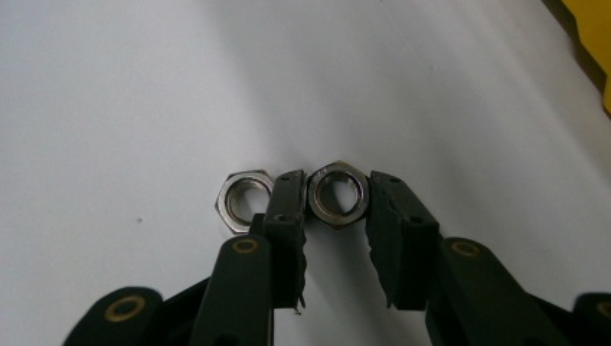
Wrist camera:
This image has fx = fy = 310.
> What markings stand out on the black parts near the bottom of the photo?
Brass-coloured rings
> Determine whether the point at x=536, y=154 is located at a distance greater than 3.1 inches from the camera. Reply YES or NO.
YES
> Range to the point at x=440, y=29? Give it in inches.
5.1
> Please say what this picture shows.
A black gripper has its two fingers around a silver hex nut on a pale surface, with a second nut just to the left and part of something yellow in the top right corner.
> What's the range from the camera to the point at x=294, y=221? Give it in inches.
2.8
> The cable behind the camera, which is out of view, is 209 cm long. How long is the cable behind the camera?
209 cm
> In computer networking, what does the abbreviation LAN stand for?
Local area network
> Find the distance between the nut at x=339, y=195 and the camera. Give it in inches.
3.9
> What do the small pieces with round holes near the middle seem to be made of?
They seem to be made of shiny metal, probably steel.
